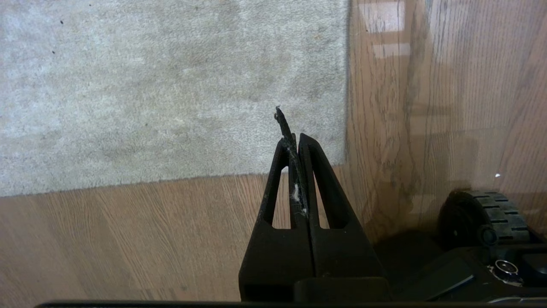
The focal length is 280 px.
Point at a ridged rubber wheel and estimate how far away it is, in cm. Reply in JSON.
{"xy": [477, 211], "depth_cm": 44.2}
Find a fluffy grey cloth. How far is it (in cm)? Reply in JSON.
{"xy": [147, 82], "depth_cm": 44.5}
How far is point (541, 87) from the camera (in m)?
0.445
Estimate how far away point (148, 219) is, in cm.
56.5
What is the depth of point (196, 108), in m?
0.459
